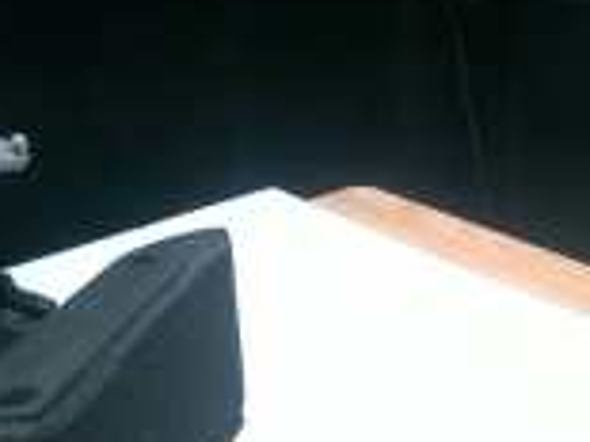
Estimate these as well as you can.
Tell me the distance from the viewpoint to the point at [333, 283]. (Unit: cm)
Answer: I'd say 58.6 centimetres.
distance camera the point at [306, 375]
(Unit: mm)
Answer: About 483 millimetres.
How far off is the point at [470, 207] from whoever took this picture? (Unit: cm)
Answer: 167.8 centimetres, roughly.
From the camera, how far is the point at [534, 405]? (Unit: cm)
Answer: Looks like 43.0 centimetres.
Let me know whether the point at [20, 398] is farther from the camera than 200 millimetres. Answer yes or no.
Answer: no
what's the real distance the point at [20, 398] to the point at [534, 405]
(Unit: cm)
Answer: The distance is about 39.7 centimetres.
